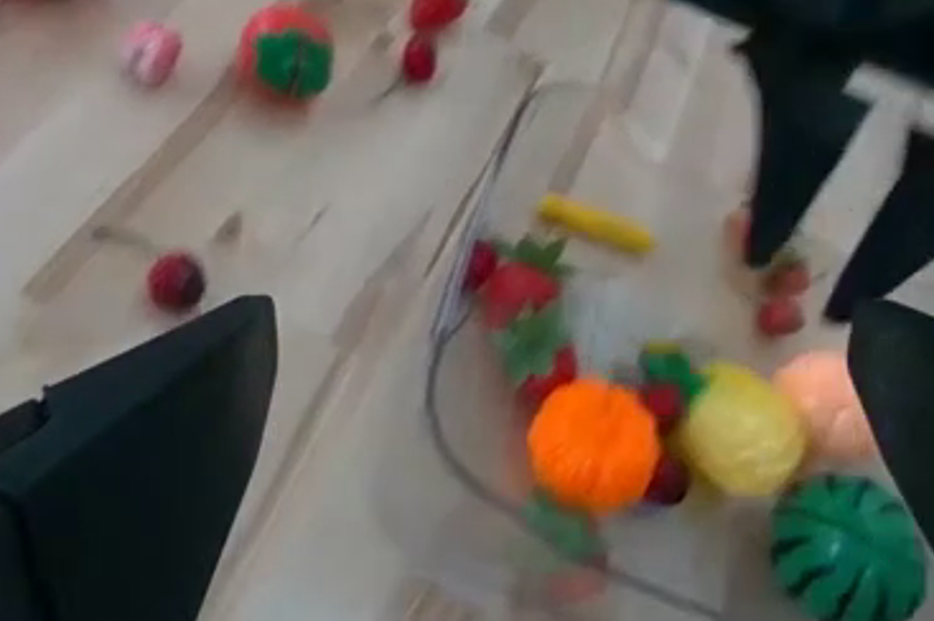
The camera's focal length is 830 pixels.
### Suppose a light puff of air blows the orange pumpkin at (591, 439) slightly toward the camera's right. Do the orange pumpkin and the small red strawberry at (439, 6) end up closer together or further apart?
Further apart

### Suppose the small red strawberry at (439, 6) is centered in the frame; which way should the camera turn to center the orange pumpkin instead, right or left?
Right

